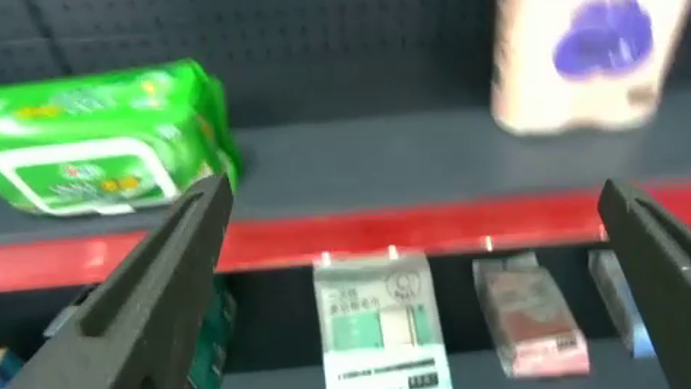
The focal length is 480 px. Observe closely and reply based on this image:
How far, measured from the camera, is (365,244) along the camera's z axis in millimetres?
419

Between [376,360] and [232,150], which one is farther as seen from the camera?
[376,360]

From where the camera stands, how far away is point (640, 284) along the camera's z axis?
4.10 inches

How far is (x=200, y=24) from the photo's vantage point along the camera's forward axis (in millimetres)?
641

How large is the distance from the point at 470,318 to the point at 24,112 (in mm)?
657

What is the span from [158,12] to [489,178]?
47.4 centimetres

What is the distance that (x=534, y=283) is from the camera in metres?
0.781

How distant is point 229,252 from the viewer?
1.421 ft

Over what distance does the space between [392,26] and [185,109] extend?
0.343 metres

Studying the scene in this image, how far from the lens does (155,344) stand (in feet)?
0.280

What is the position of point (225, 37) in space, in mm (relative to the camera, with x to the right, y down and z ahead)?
(-156, -205, 650)

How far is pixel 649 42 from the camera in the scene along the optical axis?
1.271ft

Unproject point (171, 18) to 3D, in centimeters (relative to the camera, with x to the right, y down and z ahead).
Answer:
(-22.1, -22.4, 63.9)

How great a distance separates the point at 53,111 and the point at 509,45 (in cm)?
38.1

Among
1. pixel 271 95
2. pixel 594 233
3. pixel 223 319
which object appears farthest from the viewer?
pixel 223 319

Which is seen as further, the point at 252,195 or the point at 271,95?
the point at 271,95

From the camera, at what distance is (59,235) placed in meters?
0.449

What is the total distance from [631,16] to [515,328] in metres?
0.486

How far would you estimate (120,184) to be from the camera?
1.401 ft

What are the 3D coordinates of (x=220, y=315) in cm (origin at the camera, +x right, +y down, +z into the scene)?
(-19.9, 19.4, 77.7)

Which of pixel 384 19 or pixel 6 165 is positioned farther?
pixel 384 19

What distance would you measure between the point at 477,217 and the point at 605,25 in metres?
0.187

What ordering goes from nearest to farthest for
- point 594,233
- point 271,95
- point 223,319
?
1. point 594,233
2. point 271,95
3. point 223,319
